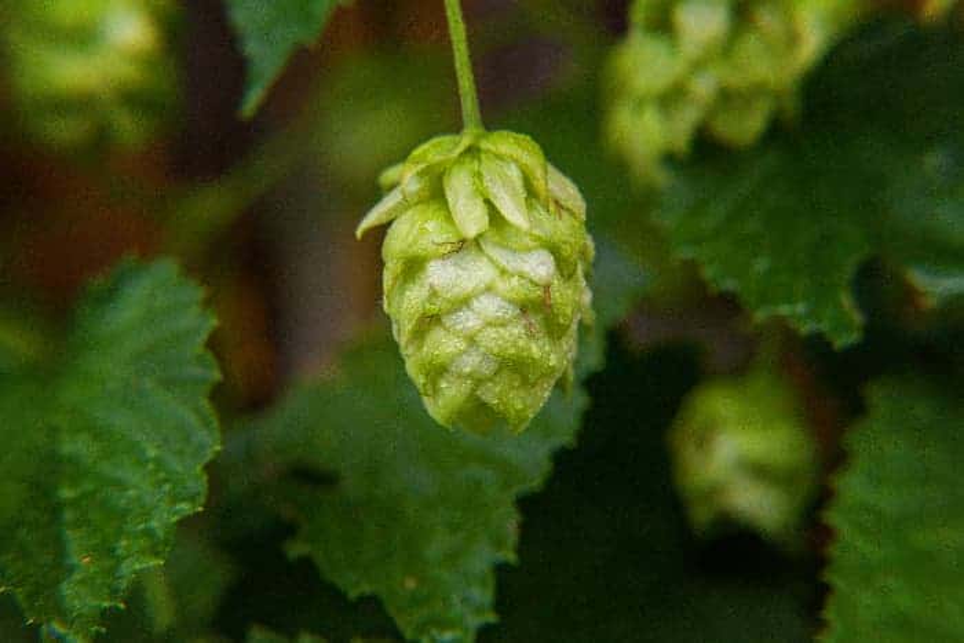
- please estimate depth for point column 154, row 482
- ~23.8 cm.
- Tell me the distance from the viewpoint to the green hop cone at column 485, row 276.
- ~22.0 cm.
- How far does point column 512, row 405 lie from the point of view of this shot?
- ~22.1 cm.
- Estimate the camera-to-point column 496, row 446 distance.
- ~26.7 cm.
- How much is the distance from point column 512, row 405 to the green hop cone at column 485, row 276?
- ~1.6 cm.
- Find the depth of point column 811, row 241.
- ~26.6 cm.
